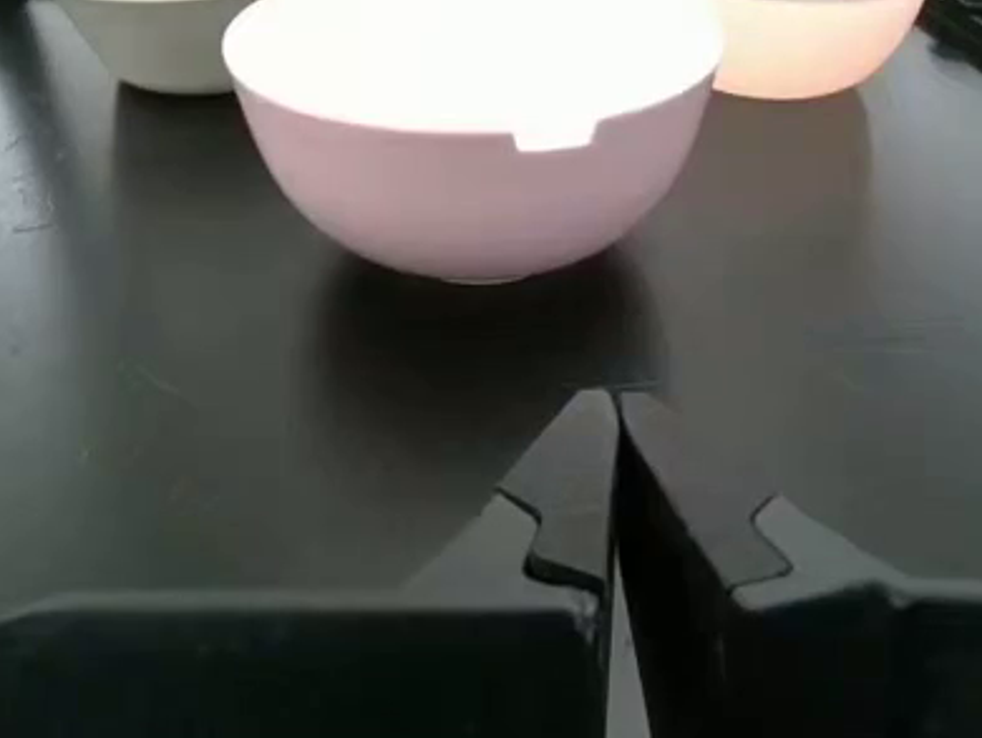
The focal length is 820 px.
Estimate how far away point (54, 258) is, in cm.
35.9
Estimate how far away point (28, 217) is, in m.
0.386
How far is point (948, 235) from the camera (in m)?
0.375
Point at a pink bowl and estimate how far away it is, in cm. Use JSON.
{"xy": [474, 99], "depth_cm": 39.1}
